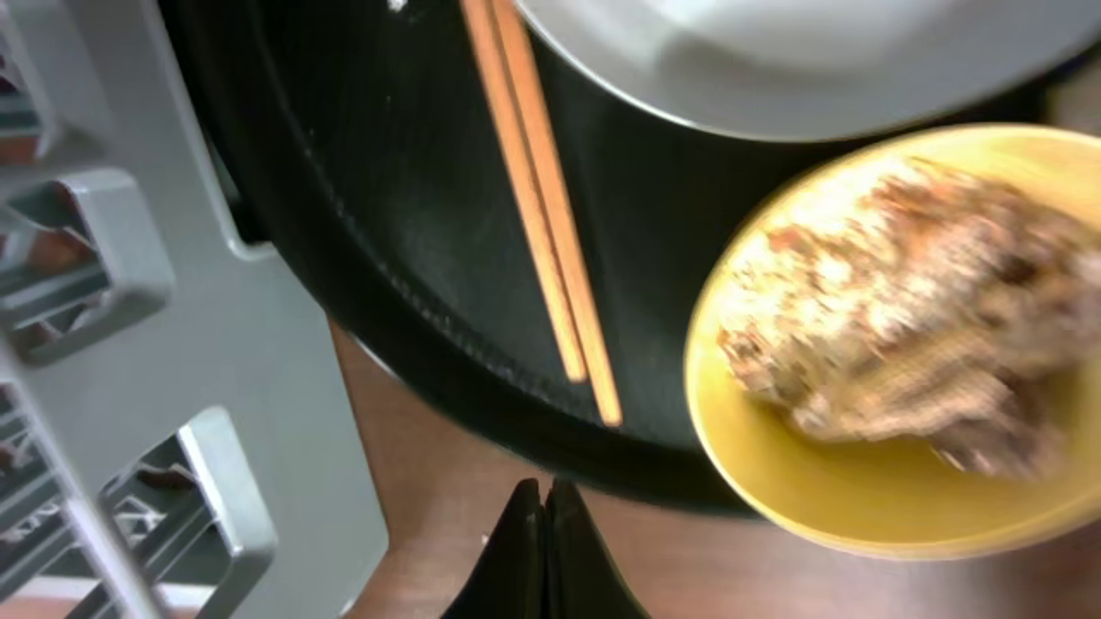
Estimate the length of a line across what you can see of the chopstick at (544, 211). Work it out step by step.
Actual size ≈ 1.6 cm
Edge pixels: (521, 218), (567, 205)
Size in pixels = √((567 - 521)² + (218 - 205)²) = 48 px
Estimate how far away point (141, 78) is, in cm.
14.2
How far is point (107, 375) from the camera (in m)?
0.133
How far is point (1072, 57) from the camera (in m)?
0.137
